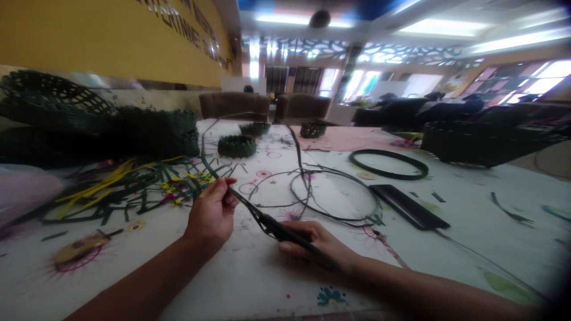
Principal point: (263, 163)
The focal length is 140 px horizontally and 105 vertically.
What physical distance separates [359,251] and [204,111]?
1.739 metres

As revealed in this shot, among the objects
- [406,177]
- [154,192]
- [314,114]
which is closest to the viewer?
[154,192]

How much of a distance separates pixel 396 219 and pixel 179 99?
1.750m

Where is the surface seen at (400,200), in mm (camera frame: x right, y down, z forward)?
(384, 138, 390)

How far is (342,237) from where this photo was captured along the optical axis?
10.92 inches

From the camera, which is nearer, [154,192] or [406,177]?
[154,192]

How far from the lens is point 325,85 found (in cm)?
513.1

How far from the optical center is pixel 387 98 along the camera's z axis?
295.4cm

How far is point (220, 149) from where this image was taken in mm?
563

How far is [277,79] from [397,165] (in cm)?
541.5

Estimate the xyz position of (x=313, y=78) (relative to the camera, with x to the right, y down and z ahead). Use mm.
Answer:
(1792, -4054, 4975)

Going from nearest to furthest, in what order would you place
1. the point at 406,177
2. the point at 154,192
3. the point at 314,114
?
the point at 154,192 → the point at 406,177 → the point at 314,114

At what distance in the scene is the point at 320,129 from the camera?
0.860 m

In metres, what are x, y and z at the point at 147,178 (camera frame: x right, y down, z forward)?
(-0.359, 0.063, 0.426)

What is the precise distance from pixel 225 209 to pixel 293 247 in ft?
0.420

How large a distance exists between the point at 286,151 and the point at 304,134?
0.316 meters

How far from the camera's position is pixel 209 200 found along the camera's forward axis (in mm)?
204

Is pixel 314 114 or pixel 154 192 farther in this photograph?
pixel 314 114

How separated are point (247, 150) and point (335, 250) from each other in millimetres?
466

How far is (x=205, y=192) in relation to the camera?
23.2cm

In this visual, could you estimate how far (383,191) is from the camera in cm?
41.9

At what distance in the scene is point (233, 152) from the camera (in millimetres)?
539
